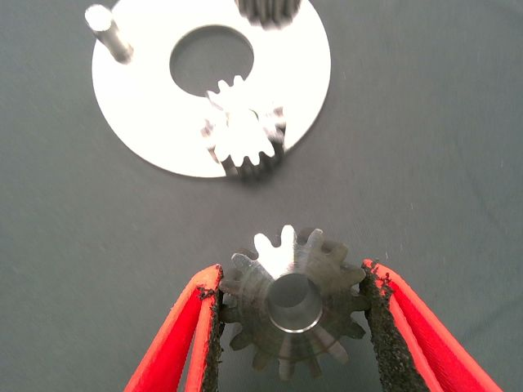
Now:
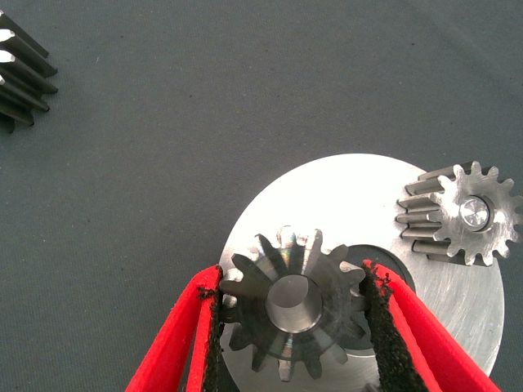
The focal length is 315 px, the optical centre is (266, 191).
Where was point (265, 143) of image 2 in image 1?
out of view
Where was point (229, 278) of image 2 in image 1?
on the gripper
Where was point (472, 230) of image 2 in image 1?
out of view
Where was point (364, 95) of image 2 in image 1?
out of view
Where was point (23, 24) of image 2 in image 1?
out of view
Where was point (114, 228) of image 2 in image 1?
[13, 44]
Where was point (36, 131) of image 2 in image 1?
out of view
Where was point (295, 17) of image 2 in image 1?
out of view
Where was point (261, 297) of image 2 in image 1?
moved
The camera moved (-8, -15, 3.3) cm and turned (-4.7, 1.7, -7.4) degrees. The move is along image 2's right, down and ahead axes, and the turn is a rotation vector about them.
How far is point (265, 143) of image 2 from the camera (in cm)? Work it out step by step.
In image 1: out of view, so can't triangulate
Estimated depth ~ 16.3 cm
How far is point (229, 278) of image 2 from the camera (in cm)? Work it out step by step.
In image 1: it moves with the camera, so can't triangulate
Estimated depth ~ 8.7 cm
